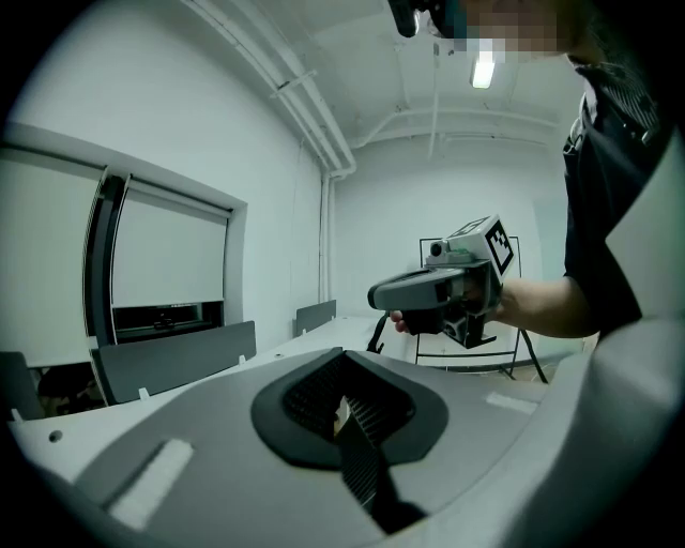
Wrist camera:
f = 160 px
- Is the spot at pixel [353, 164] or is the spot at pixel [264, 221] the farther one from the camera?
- the spot at pixel [353, 164]
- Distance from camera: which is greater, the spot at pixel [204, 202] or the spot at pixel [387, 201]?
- the spot at pixel [387, 201]
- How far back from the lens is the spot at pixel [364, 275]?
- 2.11 m
